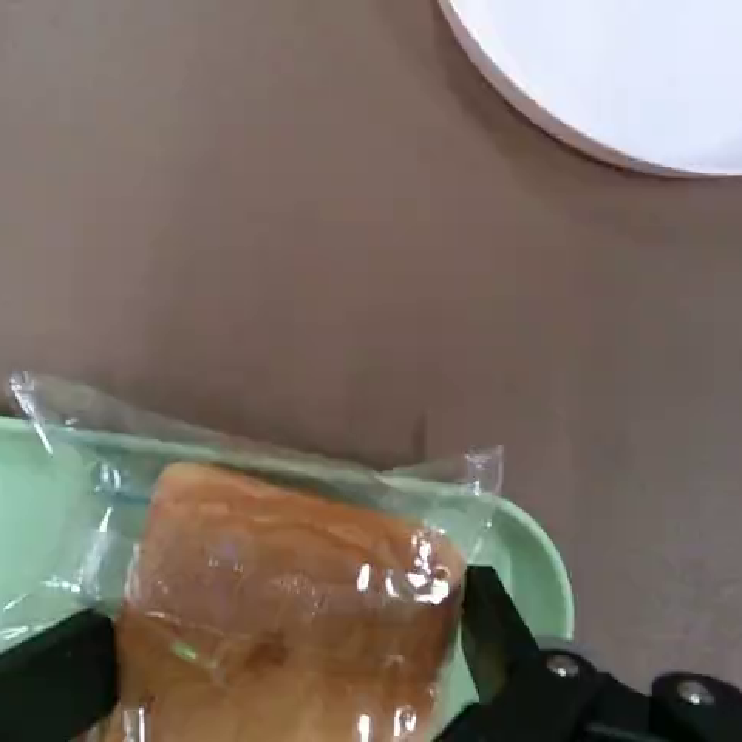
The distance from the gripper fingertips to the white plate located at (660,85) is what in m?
0.19m
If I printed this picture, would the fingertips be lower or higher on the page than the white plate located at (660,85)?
lower
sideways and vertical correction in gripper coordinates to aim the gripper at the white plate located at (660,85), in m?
0.12m to the right, 0.14m up
